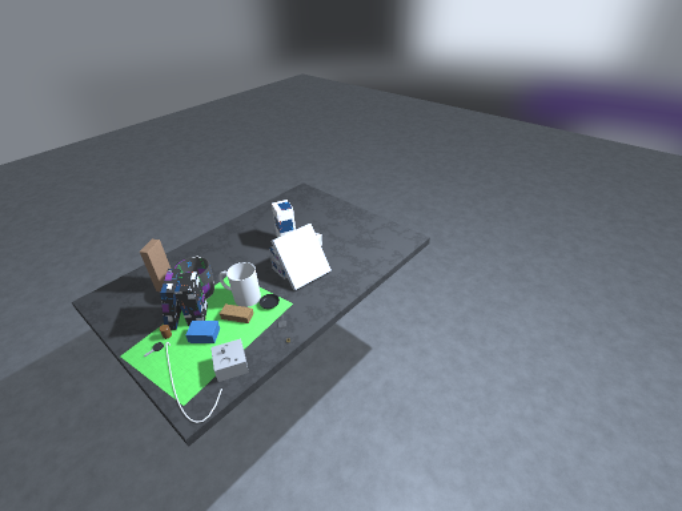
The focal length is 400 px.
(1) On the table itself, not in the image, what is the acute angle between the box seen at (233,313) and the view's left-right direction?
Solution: About 13°.
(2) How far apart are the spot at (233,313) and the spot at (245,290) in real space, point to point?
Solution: About 6.5 centimeters.
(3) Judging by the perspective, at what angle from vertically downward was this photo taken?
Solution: About 52°.
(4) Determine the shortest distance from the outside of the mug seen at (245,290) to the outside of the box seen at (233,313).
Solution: About 1.7 centimeters.
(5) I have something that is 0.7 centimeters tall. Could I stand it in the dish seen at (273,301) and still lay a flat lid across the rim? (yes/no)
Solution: Yes.
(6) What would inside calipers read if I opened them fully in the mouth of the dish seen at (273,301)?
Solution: About 5.1 centimeters.
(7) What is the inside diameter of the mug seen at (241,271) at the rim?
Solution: About 7.1 centimeters.
